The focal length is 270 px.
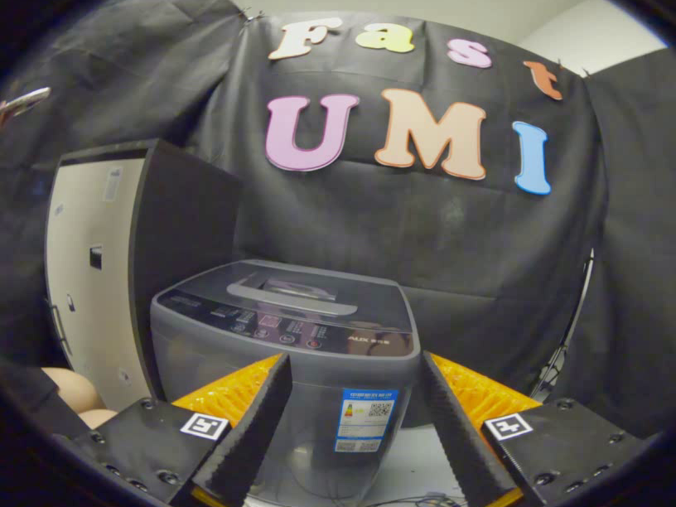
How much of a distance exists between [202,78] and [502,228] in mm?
1157

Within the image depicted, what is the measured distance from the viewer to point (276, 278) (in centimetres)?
50.4

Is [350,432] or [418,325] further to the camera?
[418,325]

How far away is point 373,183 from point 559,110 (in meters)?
0.834

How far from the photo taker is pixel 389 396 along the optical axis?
0.221 m

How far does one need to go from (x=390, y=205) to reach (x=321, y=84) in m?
0.524

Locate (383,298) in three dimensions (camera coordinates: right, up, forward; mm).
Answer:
(75, -88, 447)

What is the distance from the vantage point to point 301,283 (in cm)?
49.1

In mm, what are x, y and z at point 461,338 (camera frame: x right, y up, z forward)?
(370, -301, 731)

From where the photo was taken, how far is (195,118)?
29.08 inches

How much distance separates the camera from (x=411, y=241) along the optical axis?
2.408 ft

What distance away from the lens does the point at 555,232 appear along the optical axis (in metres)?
0.660

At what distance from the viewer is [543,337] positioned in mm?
707

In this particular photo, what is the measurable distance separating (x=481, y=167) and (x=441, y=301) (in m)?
0.468

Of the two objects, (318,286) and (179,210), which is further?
(318,286)

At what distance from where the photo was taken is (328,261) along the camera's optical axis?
776mm

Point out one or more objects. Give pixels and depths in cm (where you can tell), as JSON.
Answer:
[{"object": "blue label", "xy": [366, 419], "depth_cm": 22.4}, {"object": "washing machine", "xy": [314, 396], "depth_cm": 22.2}, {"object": "tall cabinet", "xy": [113, 266]}]

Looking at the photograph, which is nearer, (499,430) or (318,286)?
(499,430)
